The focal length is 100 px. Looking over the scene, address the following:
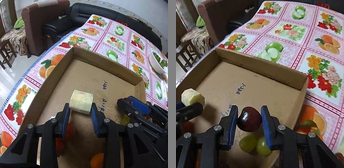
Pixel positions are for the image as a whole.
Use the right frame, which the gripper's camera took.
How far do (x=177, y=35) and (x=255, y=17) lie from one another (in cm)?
288.9

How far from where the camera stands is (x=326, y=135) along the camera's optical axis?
0.116 metres

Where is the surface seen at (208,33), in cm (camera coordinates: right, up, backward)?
(-66.1, 67.5, -111.5)

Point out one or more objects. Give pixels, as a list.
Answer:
- fruit-print tablecloth (329, 22)

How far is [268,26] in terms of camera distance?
0.991ft

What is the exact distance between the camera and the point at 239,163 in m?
0.107

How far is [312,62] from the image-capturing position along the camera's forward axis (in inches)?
7.66

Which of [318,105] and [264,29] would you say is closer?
[318,105]

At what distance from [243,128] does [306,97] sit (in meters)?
0.111

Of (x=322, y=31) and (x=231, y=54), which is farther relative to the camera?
(x=322, y=31)

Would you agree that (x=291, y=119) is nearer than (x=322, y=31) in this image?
Yes

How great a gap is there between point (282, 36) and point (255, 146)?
260 millimetres

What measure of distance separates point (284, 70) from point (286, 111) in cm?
6.2

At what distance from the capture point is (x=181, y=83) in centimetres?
16.5

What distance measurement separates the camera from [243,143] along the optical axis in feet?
0.363

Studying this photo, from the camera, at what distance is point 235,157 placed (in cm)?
11.3

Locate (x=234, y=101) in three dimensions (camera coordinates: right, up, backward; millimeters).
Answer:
(-42, -30, -164)

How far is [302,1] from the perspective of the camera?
0.865m
